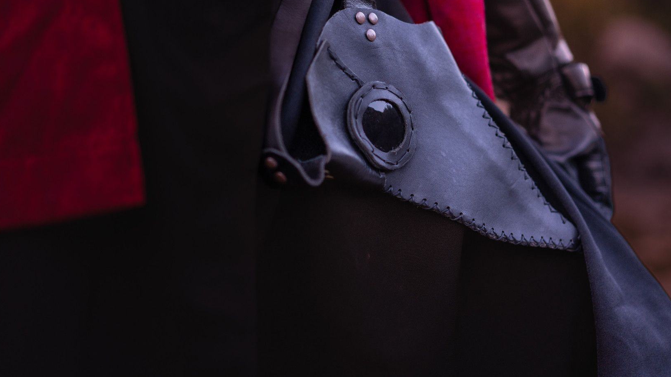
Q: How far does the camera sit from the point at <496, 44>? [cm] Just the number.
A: 110.0
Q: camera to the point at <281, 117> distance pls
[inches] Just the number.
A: 29.4
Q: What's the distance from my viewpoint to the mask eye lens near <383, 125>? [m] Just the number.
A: 0.767
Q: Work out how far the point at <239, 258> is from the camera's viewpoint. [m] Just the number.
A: 0.693
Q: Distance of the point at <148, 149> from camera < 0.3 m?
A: Nope
